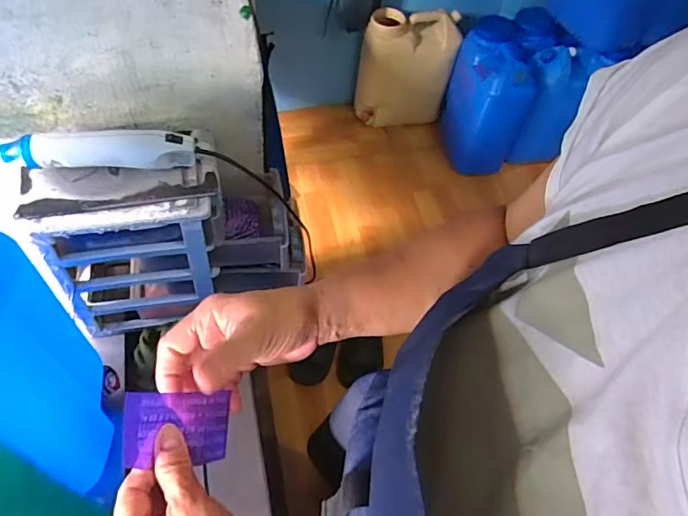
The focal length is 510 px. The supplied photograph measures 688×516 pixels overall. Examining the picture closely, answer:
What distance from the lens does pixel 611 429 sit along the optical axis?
20.5cm

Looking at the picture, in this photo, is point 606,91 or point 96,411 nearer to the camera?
point 606,91

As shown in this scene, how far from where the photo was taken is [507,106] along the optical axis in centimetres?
174.6

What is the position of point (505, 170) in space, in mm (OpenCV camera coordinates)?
(622, -339, 2030)

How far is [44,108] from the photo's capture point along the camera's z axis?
598mm

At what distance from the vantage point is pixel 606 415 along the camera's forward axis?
20.9 centimetres

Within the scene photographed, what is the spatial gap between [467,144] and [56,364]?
1663 mm

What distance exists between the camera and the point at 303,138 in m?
2.01

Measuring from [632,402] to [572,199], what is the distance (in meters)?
0.11

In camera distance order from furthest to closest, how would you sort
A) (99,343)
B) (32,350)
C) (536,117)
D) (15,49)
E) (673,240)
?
(536,117) → (99,343) → (15,49) → (32,350) → (673,240)

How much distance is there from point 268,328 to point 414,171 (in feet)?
5.71

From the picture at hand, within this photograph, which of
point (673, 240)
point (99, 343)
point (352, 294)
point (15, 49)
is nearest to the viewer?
point (673, 240)

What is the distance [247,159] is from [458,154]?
133.1cm

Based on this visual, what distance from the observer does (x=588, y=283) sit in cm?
24.1

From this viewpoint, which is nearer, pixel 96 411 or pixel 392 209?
pixel 96 411

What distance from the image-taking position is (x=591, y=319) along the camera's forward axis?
0.23 meters

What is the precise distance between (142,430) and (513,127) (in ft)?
5.84

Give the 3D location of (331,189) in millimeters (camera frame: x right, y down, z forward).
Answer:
(-50, -263, 1938)

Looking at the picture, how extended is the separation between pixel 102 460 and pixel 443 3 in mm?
1961

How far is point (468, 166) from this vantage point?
1993 mm

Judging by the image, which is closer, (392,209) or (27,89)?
(27,89)

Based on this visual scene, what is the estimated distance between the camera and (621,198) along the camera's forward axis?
248 mm

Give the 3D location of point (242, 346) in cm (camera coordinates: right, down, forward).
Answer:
(-6.7, 5.8, 32.7)
